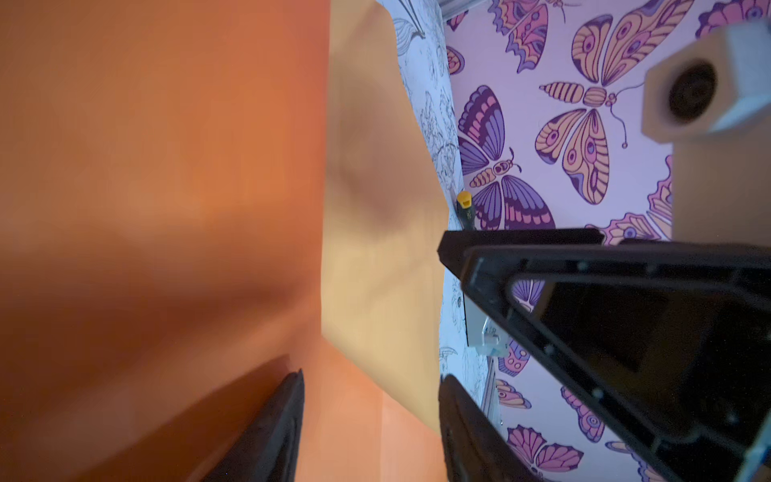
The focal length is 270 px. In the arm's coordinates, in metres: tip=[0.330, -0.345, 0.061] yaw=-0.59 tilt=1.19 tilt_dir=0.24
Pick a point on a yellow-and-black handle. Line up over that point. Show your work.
Yellow-and-black handle: pixel (464, 209)
Spot straight below the gripper: (274, 378)
Offset right in the picture ≈ 0.350 m
Offset up in the picture ≈ 0.187 m
Picture right, in the arm's axes = (cos(yaw), sin(yaw)) = (cos(-0.59), sin(-0.59)) = (0.831, -0.556)
Picture up, in the arm's axes = (-sin(yaw), cos(yaw)) = (0.556, 0.831)
Move = offset right · picture right + offset up · picture up = 0.350 · (0.831, -0.556) + 0.187 · (0.556, 0.831) = (0.395, -0.039) m
New position = tip + move = (0.330, -0.345) + (0.395, -0.039) = (0.725, -0.384) m
Length of the move = √(0.395² + (-0.039)²) = 0.397 m
Lined up before moving (within 0.02 m)? 0.397 ≥ 0.02, so no
